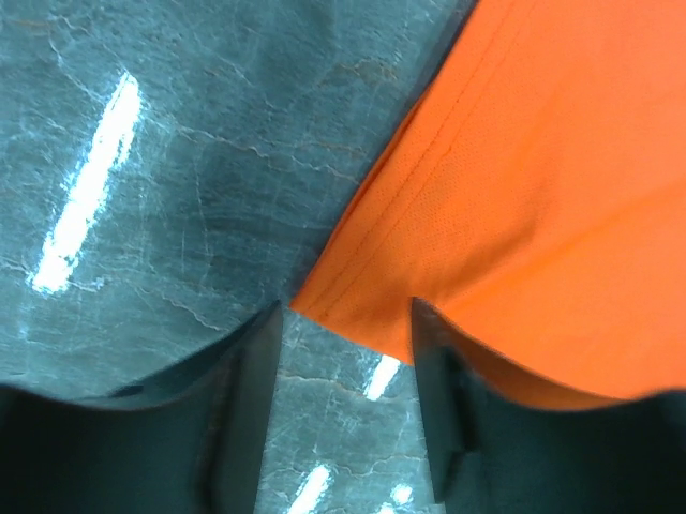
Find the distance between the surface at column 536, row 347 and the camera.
19.8 cm
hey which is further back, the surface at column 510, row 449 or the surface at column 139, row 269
the surface at column 139, row 269
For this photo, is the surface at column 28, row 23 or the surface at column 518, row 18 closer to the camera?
the surface at column 28, row 23
